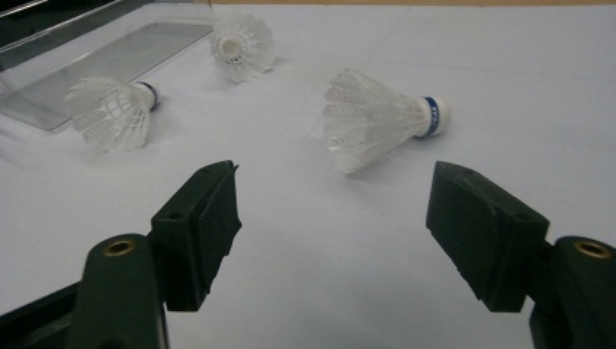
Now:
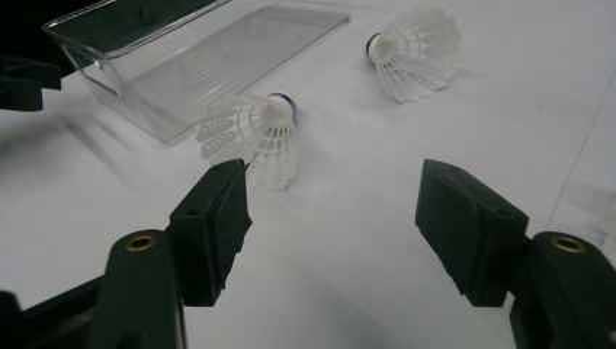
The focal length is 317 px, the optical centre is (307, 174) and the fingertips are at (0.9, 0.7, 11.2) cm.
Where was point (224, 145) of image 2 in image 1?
[94, 122]
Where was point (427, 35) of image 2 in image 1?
[254, 34]
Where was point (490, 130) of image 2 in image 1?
[291, 93]
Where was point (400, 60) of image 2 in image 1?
[243, 54]
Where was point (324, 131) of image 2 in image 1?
[181, 107]
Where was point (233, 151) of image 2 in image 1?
[103, 126]
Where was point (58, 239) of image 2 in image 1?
out of view
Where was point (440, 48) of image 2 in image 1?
[264, 43]
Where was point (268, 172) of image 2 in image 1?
[133, 138]
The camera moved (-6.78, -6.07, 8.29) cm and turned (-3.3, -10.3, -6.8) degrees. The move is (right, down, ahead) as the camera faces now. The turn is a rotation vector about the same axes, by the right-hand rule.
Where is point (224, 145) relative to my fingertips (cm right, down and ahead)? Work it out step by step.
Same point in image 1: (94, 122)
Lens distortion: small
Without the rotation = (94, 122) rotated by (3.3, 10.3, 6.8) degrees = (174, 89)
Disparity in y = 89 - 145 = -56 px
Pixels from centre = 89 - 174 = -85 px
Depth = (focal length * move down - pixels from centre * move ahead) / disparity = (317 * (-6.07) - (-85) * 8.29) / (-56) = (-1924.19 - (-704.65)) / (-56) = -1219.54 / (-56) = 21.8 cm
Right of the camera = (x - centre x) * depth / focal length = (224 - 307) * 21.8 / 317 = -5.7 cm
Down from the camera = (y - centre y) * depth / focal length = (145 - 174) * 21.8 / 317 = -2.0 cm
From the fingertips = (right, down, depth) - fingertips = (-5.7, -2.0, 21.8) - (0.9, 0.7, 11.2) = (-6.6, -2.7, 10.6) cm
If I closed now, would that point be between the fingertips? no
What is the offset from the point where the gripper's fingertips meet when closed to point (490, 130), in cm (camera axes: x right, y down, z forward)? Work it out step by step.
Same point in image 1: (291, 93)
Lens distortion: small
Without the rotation = (291, 93) rotated by (3.3, 10.3, 6.8) degrees = (359, 74)
Disparity in x = 359 - 490 = -131 px
Pixels from centre = 359 - 307 = 52 px
Depth = (focal length * move right - pixels from centre * move ahead) / disparity = (317 * (-6.78) - 52 * 8.29) / (-131) = (-2149.26 - 431.08) / (-131) = -2580.34 / (-131) = 19.7 cm
Right of the camera = (x - centre x) * depth / focal length = (490 - 307) * 19.7 / 317 = 11.4 cm
Down from the camera = (y - centre y) * depth / focal length = (130 - 174) * 19.7 / 317 = -2.7 cm
From the fingertips = (right, down, depth) - fingertips = (11.4, -2.7, 19.7) - (0.9, 0.7, 11.2) = (10.5, -3.4, 8.5) cm
If I closed now, would that point be between the fingertips? no
